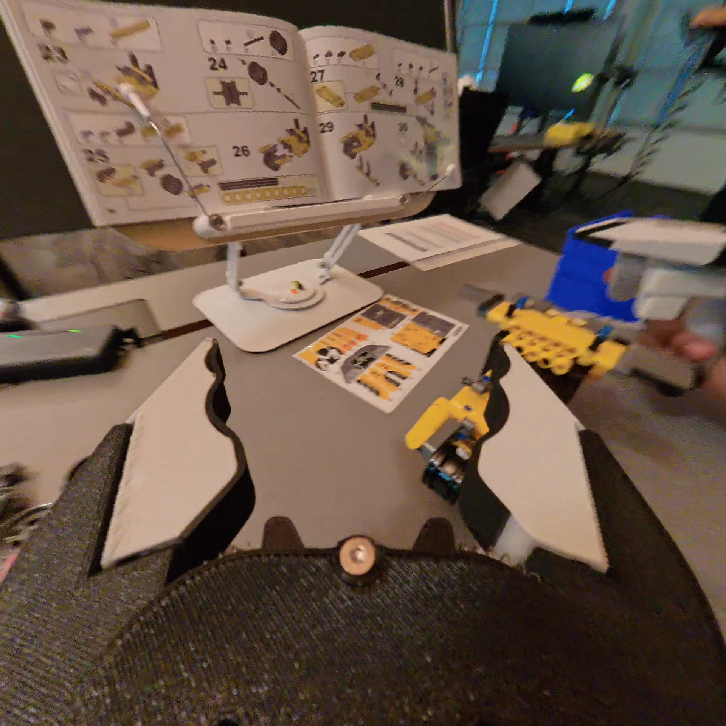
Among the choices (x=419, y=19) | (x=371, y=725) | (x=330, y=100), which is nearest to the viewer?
(x=371, y=725)

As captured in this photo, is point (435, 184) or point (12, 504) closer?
point (12, 504)

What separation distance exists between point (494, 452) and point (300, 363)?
0.277 metres

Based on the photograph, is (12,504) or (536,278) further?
(536,278)

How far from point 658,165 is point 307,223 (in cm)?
661.2

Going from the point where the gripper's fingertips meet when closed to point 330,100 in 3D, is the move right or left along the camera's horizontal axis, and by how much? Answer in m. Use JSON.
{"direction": "left", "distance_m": 0.029}

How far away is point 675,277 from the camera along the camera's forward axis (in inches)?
7.99

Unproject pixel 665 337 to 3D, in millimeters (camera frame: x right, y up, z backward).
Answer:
(239, 20, -240)

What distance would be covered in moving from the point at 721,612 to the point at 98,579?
31.3 centimetres

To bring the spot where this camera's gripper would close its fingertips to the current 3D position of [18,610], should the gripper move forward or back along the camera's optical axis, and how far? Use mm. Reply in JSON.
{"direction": "back", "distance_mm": 104}

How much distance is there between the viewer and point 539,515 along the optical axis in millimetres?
62

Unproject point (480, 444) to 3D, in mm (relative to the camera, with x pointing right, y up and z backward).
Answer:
(30, -21, -79)

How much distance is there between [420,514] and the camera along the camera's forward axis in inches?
8.61

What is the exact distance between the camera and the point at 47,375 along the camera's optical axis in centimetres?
29.2

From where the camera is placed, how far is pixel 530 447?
77 mm

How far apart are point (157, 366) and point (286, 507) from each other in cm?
21.2

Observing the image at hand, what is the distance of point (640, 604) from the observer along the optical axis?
5.0 cm

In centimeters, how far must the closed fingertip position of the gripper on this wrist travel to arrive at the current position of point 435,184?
28.1

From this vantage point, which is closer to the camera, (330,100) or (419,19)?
(330,100)

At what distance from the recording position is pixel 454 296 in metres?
0.465

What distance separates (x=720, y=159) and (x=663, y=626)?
6.810m

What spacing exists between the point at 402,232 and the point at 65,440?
632mm

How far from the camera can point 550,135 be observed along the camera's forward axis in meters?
3.318

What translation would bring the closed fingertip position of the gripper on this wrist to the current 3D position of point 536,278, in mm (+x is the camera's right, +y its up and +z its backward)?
(299, 130, -371)

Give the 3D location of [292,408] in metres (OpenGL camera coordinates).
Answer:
(-0.066, -0.043, -0.285)

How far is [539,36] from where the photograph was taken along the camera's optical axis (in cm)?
403.8

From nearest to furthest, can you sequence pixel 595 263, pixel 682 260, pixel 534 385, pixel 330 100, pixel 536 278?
pixel 534 385, pixel 682 260, pixel 330 100, pixel 595 263, pixel 536 278
